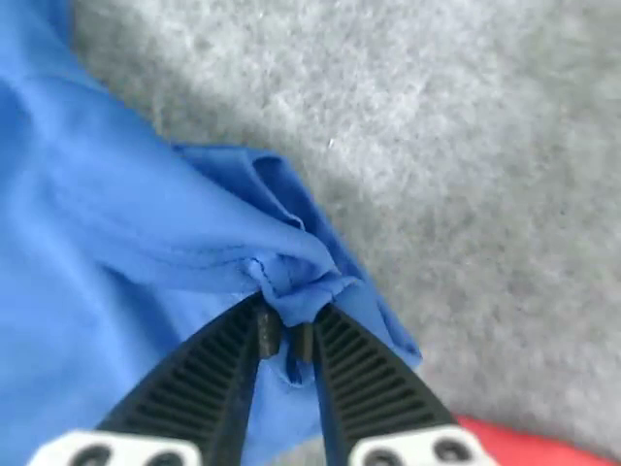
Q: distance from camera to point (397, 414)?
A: 8.5 centimetres
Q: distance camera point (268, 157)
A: 12.7 centimetres
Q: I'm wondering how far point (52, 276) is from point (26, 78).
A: 5.8 centimetres
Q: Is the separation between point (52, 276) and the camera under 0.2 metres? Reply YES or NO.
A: YES
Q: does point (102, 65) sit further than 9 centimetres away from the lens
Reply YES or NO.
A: YES
